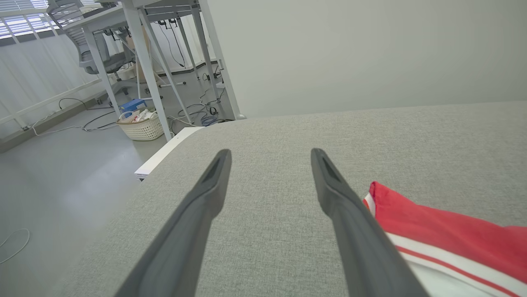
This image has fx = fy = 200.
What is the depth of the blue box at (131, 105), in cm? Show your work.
Actual size ≈ 19.6 cm
Edge pixels: (119, 109), (144, 101)
Apparent size = sqrt((144 - 119)^2 + (109 - 101)^2) = 26 px
Depth = focal length * actual size / apparent size = 200 * 19.6 / 26 = 150.8 cm
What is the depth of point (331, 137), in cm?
34.0
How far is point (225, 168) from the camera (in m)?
0.095
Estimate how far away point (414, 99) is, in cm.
57.3
